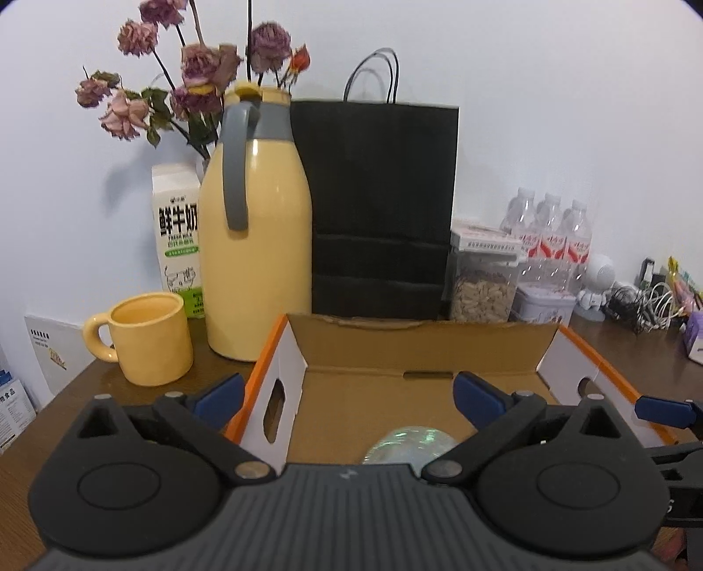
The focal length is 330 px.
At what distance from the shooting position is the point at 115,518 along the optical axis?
0.036 metres

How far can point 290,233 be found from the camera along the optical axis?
342mm

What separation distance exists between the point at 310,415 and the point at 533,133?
1.942 ft

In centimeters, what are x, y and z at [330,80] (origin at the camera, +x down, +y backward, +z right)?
(-36.6, -47.9, -3.3)

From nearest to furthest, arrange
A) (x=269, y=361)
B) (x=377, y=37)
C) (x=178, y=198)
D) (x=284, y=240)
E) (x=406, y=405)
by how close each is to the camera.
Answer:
(x=269, y=361), (x=406, y=405), (x=284, y=240), (x=178, y=198), (x=377, y=37)

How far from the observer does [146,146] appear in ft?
1.719

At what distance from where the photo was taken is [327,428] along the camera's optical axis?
10.93 inches

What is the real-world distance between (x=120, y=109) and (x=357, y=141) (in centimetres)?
33.0

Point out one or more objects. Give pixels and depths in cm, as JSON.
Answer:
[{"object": "flowers", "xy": [193, 83], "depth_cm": 30.3}]

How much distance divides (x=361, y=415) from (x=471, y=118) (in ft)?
1.666

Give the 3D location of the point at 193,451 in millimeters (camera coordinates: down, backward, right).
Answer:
(38, -66, -37)

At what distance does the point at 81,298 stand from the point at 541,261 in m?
1.059

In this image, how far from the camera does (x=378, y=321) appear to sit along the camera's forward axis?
0.340 m

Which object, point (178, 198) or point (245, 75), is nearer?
point (245, 75)

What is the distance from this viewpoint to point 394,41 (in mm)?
447

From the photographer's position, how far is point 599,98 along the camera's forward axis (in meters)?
0.438

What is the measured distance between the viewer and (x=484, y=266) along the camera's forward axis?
0.446m

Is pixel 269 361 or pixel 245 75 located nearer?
pixel 269 361
